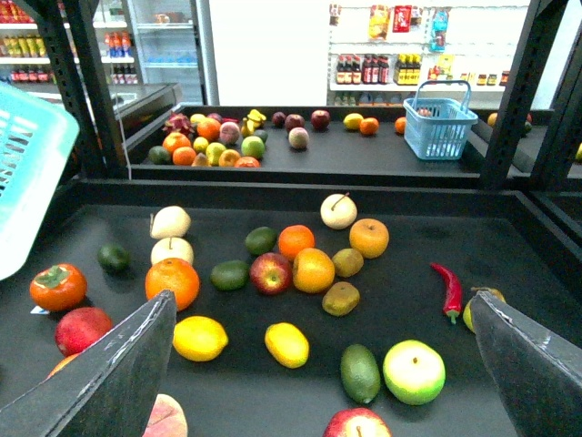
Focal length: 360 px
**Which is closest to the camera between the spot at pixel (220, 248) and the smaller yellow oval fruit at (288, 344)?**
The smaller yellow oval fruit at (288, 344).

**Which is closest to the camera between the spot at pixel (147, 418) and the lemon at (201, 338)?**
The spot at pixel (147, 418).

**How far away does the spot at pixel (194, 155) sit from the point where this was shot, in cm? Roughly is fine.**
Approx. 122 cm.

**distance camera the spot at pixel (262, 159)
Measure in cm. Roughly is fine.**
Approx. 130 cm.

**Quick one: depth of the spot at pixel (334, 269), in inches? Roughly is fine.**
Approx. 28 in.

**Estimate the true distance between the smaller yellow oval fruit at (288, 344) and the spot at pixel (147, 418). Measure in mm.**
Approx. 492 mm.

